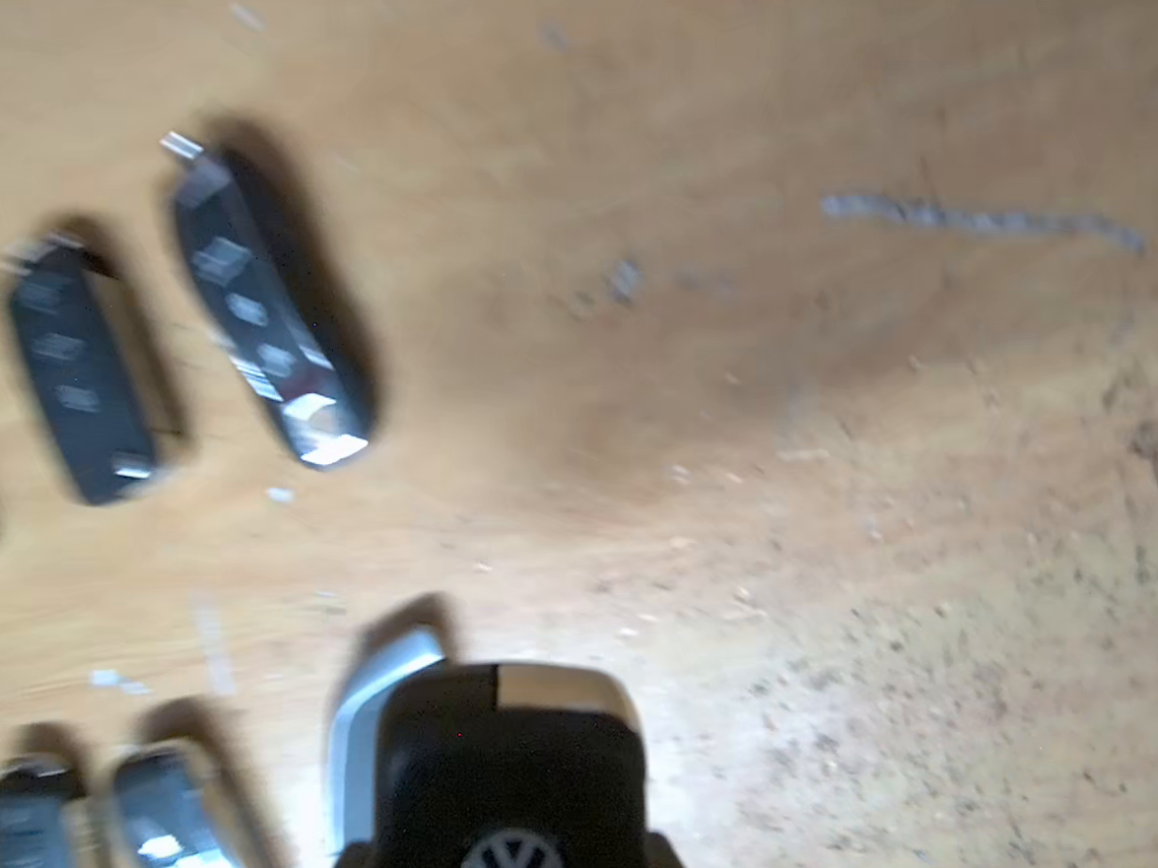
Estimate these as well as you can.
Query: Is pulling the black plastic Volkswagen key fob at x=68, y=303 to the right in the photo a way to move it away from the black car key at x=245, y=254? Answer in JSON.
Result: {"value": "no"}
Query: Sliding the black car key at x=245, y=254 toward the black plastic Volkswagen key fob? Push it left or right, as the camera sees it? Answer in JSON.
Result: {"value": "left"}
